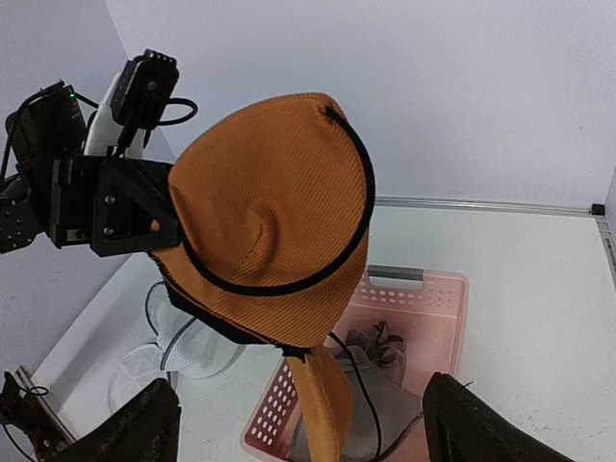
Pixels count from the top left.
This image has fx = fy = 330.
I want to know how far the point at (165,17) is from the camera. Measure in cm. 65.6
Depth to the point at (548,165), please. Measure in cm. 51.8
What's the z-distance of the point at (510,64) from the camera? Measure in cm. 44.3
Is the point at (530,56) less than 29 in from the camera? Yes
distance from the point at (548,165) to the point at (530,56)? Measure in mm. 219
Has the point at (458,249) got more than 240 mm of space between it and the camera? Yes
